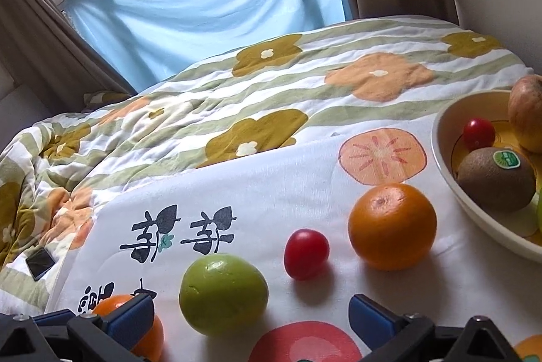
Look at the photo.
<question>Pulling a string tight with the kiwi as the anchor and the green fruit @ (223,295) as the far end, which way does it stretch in the image, left or right?</question>
<answer>Left.</answer>
<question>Would 'it's to the right of the green fruit @ (223,295)' be a correct hint for locating the kiwi in this photo?</question>
<answer>Yes.</answer>
<question>Sweeping your eyes across this photo in one direction, from which side, right or left, should you start so that the cherry tomato @ (306,250) is seen before the small orange @ (391,225)?</question>
<answer>Left.</answer>
